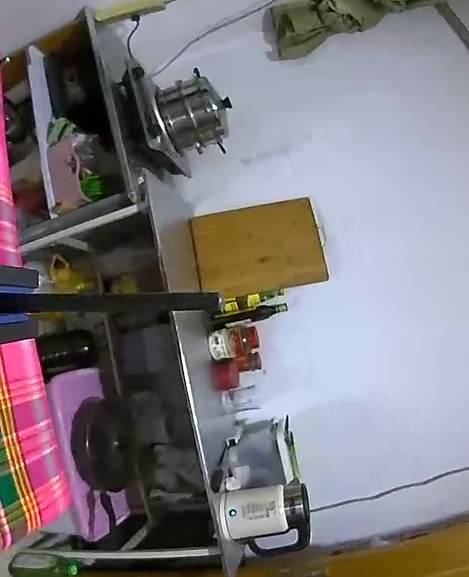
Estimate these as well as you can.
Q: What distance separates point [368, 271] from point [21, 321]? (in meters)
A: 1.59 m.
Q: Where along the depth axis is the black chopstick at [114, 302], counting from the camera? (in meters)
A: 0.10 m.
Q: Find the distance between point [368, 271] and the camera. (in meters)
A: 1.60 m.
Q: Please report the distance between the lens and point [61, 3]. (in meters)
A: 1.23 m.
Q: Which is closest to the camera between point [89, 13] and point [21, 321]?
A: Point [21, 321].
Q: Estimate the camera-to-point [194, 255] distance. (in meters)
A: 1.60 m.
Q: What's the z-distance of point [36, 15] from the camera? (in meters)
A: 1.24 m.
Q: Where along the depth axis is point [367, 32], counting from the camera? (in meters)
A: 1.63 m.
